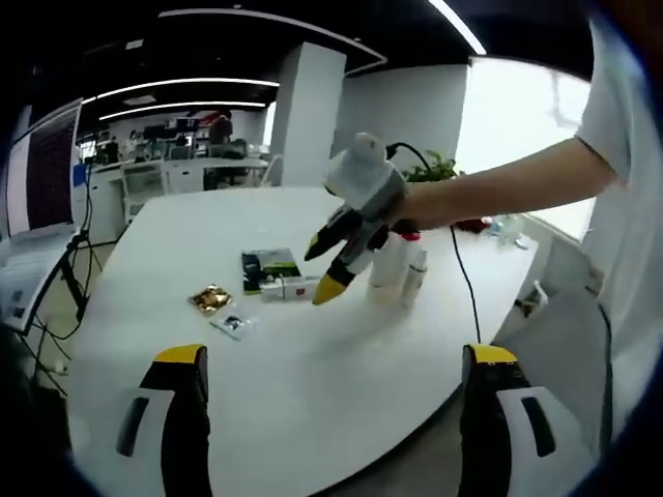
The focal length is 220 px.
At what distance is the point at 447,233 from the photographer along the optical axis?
88.4cm

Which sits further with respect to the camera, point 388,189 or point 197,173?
point 197,173

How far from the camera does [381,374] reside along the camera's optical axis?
0.844 feet

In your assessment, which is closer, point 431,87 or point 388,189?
point 388,189

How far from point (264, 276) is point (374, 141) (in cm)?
32.6

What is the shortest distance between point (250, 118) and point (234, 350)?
6.221m

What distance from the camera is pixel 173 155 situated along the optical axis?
2.855 m

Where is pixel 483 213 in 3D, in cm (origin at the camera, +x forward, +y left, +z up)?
(21.4, -17.3, 4.1)

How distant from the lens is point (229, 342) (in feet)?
0.864

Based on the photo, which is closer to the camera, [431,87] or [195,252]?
[195,252]

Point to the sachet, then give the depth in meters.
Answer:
[268, 267], 0.444 meters

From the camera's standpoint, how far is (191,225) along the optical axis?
1.897 ft

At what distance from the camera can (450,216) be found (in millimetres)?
227

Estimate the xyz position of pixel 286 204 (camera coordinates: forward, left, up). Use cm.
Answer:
(89.0, 20.7, 18.4)

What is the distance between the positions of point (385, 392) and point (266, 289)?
0.820 ft

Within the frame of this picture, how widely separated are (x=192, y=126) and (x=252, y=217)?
4799 millimetres

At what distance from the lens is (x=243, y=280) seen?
394mm

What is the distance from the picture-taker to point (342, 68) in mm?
2447

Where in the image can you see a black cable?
[467, 282]
